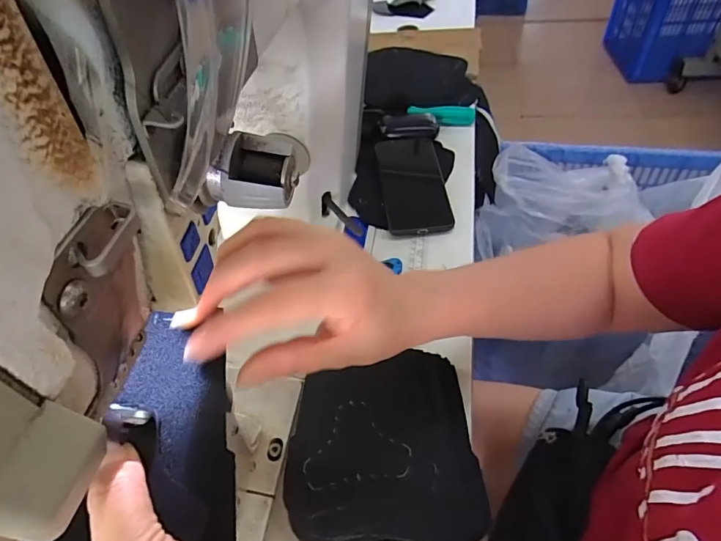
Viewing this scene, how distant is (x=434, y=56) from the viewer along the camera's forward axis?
0.80 metres

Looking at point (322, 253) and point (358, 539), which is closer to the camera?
point (322, 253)

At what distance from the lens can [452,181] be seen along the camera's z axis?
0.62 metres

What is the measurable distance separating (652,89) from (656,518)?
8.979 ft

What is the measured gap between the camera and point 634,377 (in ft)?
2.12

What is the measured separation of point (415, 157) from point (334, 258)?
0.44 m

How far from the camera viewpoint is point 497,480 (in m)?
0.53

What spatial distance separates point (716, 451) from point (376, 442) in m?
0.21

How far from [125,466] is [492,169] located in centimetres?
56.4

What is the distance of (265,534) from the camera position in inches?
13.46

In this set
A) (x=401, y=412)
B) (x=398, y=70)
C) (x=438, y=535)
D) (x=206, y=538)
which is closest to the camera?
(x=206, y=538)

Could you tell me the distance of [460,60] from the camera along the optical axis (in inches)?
30.31

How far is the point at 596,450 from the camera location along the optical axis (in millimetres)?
446

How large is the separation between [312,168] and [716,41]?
7.847 feet

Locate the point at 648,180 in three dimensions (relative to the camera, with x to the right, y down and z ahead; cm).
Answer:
(59.3, -18.5, 91.6)

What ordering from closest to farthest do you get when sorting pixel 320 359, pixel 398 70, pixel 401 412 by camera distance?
pixel 320 359 → pixel 401 412 → pixel 398 70

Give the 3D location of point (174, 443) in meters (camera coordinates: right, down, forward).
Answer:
(-0.088, 0.082, 0.210)

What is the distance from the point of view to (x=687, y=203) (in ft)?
2.72

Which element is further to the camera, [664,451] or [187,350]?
[664,451]

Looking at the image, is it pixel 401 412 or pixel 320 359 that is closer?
pixel 320 359

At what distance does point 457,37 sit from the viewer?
861 mm

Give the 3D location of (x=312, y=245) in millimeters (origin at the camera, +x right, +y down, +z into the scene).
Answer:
(-25, -13, 233)
